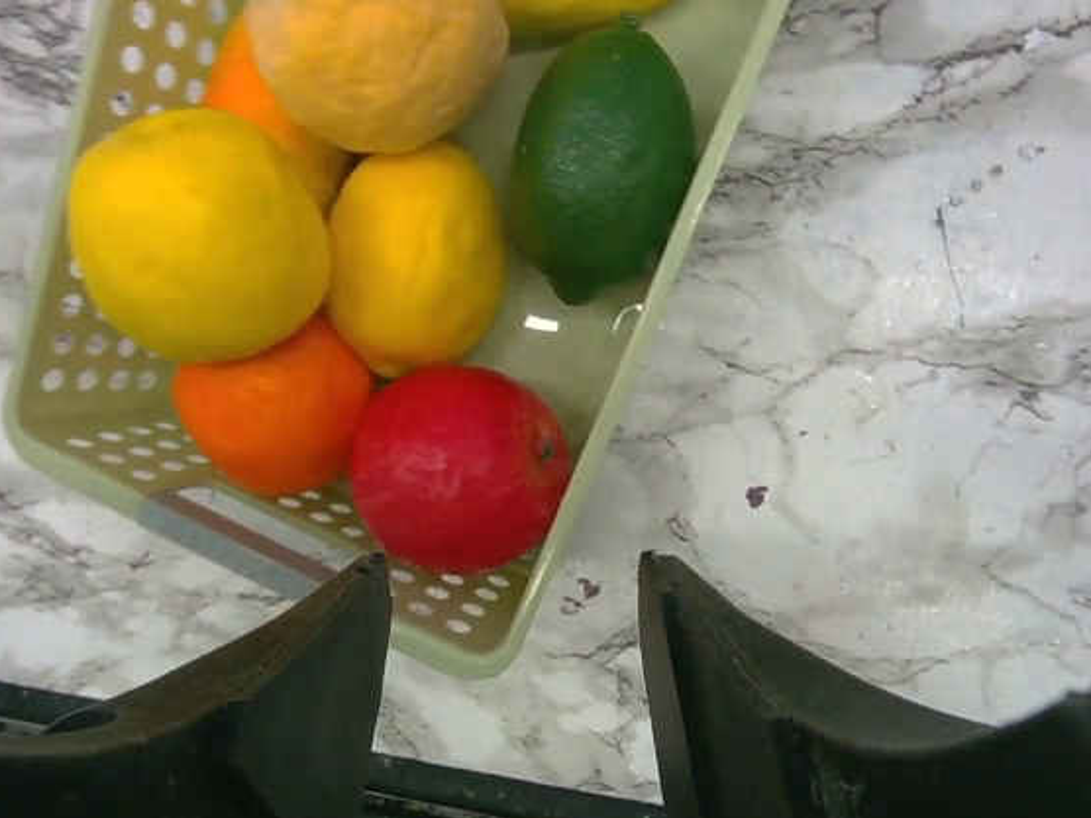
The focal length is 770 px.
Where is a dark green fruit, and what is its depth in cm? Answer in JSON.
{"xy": [601, 159], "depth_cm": 23.9}
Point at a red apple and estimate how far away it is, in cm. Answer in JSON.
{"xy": [454, 469], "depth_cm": 25.1}
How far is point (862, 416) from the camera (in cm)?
29.4
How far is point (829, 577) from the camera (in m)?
0.30
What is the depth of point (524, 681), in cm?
33.9
